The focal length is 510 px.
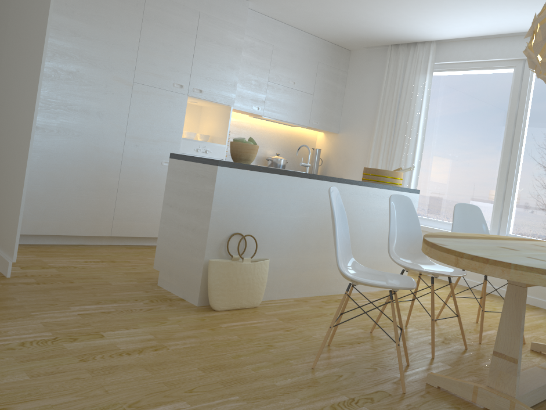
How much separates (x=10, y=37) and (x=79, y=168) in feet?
3.95

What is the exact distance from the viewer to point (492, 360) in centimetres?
244

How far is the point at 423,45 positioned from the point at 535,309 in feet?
10.4

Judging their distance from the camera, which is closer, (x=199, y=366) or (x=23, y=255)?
(x=199, y=366)

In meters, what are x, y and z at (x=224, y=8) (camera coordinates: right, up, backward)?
(-0.50, 2.05, -5.24)

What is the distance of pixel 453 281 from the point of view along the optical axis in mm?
5709

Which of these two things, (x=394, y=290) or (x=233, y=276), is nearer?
(x=394, y=290)

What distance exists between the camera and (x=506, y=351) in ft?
7.86

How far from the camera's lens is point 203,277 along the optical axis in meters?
3.34

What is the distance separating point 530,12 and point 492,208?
200 cm

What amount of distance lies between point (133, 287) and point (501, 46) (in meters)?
4.50

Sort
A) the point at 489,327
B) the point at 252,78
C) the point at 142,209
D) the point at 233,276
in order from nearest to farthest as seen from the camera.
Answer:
the point at 233,276
the point at 489,327
the point at 142,209
the point at 252,78

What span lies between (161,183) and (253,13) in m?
2.26

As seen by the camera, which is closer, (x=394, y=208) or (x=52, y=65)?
(x=394, y=208)

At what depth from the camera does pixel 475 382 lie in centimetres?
276

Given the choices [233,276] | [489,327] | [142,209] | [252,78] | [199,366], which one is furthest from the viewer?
[252,78]

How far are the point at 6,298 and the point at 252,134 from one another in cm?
406

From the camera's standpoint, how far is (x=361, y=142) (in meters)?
6.73

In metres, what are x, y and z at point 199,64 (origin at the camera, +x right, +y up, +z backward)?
(-0.75, 1.43, -5.14)

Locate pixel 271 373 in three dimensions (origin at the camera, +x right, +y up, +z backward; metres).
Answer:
(-0.01, -0.78, -2.45)

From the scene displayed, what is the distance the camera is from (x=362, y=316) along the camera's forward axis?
373cm

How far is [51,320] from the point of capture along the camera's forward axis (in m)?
2.69

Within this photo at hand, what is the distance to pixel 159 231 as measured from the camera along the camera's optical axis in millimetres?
3740
